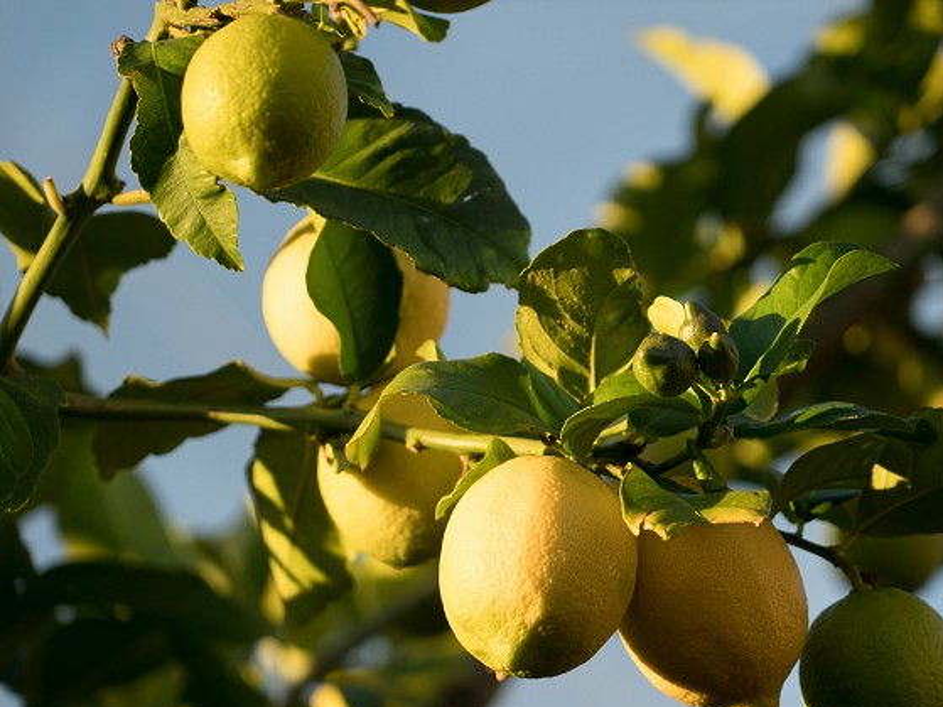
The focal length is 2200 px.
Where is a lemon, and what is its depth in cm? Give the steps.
Position in the image: (537, 567)
Endpoints: (517, 675), (554, 456)
Span in the image = √((554 - 517)² + (675 - 456)²) = 222 px
Physical span ≈ 7.3 cm
Distance = focal length · physical span / span in the image = 2200 · 7.3 / 222 = 72.3 cm
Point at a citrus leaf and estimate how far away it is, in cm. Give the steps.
Position in the image: (420, 199)
Endpoints: (333, 152), (525, 253)
Span in the image = √((525 - 333)² + (253 - 152)²) = 217 px
Physical span ≈ 8.3 cm
Distance = focal length · physical span / span in the image = 2200 · 8.3 / 217 = 84.1 cm
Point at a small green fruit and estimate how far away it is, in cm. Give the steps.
Position in the image: (665, 365)
Endpoints: (640, 345), (690, 383)
Span in the image = √((690 - 640)² + (383 - 345)²) = 63 px
Physical span ≈ 2.1 cm
Distance = focal length · physical span / span in the image = 2200 · 2.1 / 63 = 73.3 cm
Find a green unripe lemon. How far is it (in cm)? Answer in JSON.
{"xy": [883, 675], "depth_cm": 76.1}
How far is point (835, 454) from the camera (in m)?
0.798
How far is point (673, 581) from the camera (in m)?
0.745
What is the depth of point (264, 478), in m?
0.937
